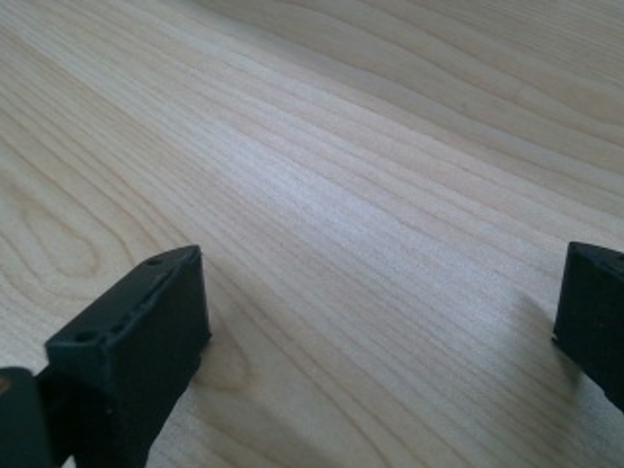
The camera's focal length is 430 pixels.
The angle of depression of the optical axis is 61°.
